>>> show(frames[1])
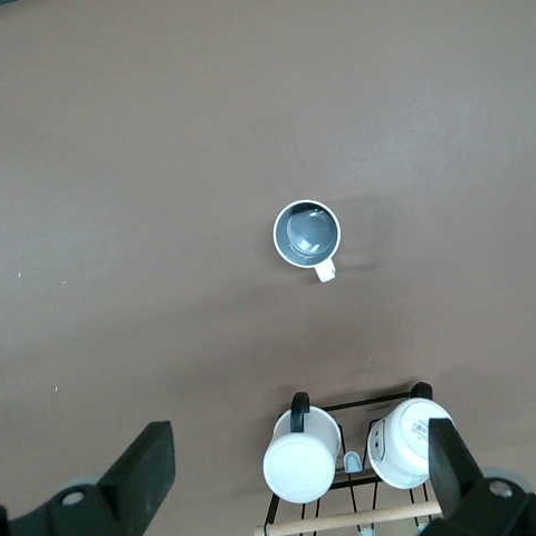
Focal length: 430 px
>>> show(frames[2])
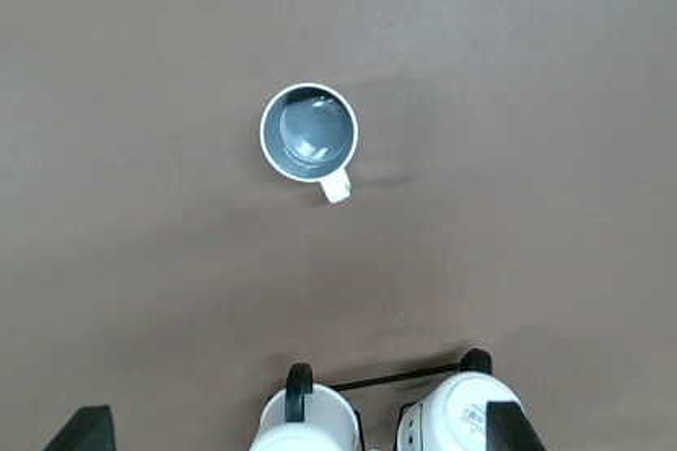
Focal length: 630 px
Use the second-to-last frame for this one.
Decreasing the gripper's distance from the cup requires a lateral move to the right.
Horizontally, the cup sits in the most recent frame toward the right.
